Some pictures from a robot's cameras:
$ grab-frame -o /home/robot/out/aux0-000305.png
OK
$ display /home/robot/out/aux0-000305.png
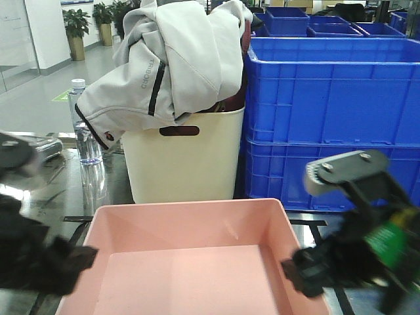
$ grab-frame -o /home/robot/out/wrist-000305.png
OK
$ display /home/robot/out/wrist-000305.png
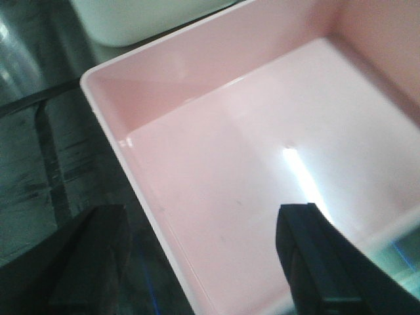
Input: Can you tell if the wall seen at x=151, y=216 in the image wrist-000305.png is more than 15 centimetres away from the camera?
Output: yep
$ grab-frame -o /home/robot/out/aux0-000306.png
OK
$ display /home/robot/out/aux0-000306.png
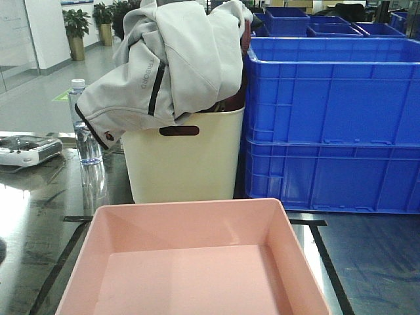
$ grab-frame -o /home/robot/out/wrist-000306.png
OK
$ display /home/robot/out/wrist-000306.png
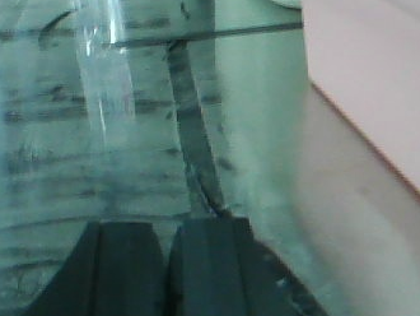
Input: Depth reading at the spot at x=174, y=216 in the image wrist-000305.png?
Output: It's about 30.3 centimetres away.
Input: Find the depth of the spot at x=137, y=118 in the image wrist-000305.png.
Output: 34.5 centimetres, roughly.
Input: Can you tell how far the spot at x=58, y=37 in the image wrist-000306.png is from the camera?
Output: Roughly 50.5 centimetres from the viewpoint.
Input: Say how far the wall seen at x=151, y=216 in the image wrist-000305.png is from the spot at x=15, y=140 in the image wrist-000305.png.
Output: 24.3 centimetres or so.
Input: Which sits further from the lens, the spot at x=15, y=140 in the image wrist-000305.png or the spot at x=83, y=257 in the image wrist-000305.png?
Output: It's the spot at x=15, y=140 in the image wrist-000305.png.
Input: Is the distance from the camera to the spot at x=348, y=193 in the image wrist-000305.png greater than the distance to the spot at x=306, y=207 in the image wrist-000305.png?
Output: yep
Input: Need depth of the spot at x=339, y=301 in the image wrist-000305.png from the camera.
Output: The camera is 6.9 centimetres from the spot at x=339, y=301 in the image wrist-000305.png.
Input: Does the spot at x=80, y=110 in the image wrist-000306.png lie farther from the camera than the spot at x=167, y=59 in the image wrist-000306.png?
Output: nope
